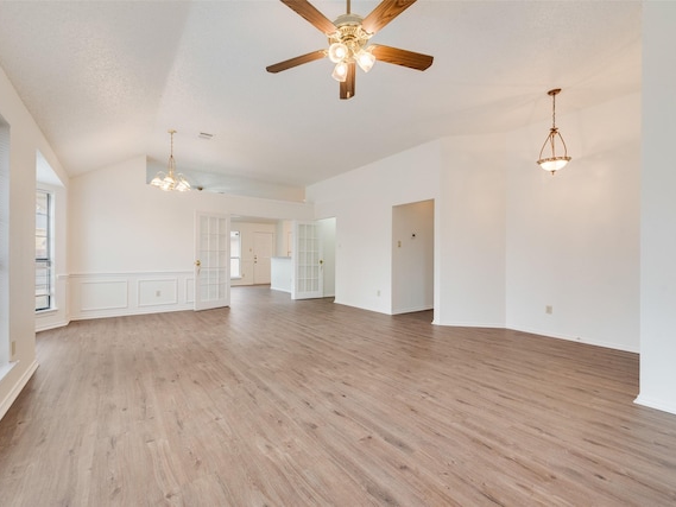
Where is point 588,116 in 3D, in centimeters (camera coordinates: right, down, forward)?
(324, -177, 417)

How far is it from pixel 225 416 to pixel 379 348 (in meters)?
2.15

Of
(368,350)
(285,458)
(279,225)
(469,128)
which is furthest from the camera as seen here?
(279,225)

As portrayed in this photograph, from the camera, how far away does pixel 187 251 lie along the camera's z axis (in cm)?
637

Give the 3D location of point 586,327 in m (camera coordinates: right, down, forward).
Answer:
(3.27, 0.98, 4.25)

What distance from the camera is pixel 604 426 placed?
7.24 feet

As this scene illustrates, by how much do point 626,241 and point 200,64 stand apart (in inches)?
206

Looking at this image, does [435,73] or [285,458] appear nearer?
[285,458]

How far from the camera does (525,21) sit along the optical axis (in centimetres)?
256

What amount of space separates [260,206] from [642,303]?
6625mm

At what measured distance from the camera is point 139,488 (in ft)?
4.97

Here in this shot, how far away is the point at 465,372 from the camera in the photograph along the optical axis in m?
3.17

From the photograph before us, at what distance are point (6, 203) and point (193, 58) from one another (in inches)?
77.4

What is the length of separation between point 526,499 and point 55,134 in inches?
208

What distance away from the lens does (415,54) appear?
2171 mm

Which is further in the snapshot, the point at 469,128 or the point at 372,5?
the point at 469,128

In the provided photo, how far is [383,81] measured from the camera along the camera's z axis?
11.0 ft

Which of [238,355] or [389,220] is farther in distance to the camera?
[389,220]

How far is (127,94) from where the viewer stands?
3.18m

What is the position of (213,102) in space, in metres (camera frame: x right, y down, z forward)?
(-1.54, -1.86, 3.75)

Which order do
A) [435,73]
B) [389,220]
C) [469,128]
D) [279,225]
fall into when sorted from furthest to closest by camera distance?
[279,225], [389,220], [469,128], [435,73]

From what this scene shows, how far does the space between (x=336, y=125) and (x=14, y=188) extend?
3.60 meters

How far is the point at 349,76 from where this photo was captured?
7.81 ft
